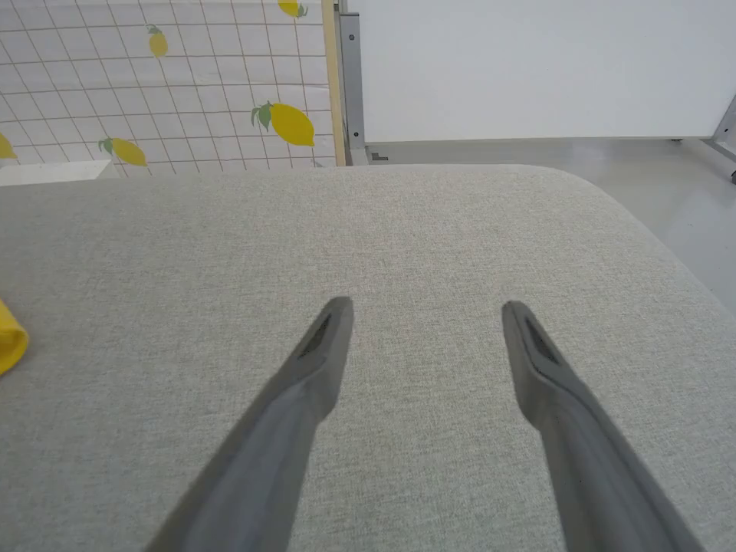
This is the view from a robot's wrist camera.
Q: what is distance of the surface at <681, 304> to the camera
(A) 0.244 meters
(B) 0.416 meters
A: (A)
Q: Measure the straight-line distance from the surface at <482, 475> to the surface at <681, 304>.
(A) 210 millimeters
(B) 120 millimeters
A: (A)
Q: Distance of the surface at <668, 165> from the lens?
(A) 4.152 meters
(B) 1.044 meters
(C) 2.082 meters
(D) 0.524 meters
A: (B)
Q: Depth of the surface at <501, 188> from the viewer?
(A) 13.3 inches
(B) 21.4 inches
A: (A)
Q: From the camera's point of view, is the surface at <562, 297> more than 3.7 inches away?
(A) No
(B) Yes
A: (B)
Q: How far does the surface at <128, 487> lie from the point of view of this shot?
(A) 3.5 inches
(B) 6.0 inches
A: (B)
